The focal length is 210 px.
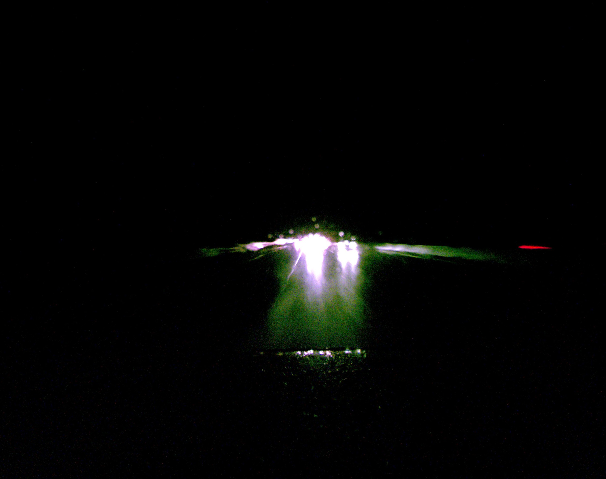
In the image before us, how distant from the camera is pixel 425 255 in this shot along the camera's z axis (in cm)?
1471

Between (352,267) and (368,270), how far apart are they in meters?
1.44

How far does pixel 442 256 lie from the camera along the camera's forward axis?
42.2 feet

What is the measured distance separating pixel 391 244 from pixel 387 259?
22.9 feet

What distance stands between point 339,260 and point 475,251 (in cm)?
803

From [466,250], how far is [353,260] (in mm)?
6816

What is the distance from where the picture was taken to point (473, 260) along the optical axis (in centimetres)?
1050

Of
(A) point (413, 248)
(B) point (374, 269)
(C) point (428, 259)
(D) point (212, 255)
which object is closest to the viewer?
(B) point (374, 269)

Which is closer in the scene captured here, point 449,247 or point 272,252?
point 449,247

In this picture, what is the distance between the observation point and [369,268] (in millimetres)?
11536

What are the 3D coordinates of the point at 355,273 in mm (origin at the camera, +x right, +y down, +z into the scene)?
(2433, 1479, 10058)

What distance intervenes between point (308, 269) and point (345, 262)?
3.57 metres

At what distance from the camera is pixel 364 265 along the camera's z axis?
12.5m

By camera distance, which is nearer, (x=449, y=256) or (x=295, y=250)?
(x=449, y=256)

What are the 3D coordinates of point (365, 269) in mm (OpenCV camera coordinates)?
(3172, 1436, 11082)

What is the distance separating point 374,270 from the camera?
10591mm

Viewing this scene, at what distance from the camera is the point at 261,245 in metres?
36.7

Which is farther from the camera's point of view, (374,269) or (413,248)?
(413,248)

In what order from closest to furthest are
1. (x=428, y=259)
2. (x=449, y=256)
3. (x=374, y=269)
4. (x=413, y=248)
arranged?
(x=374, y=269)
(x=449, y=256)
(x=428, y=259)
(x=413, y=248)

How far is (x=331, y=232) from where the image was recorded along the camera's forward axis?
12.3ft

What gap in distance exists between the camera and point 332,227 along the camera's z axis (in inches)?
152

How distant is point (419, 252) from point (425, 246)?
0.83 metres

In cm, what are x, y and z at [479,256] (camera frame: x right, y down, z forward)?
(837, 68, 1018)
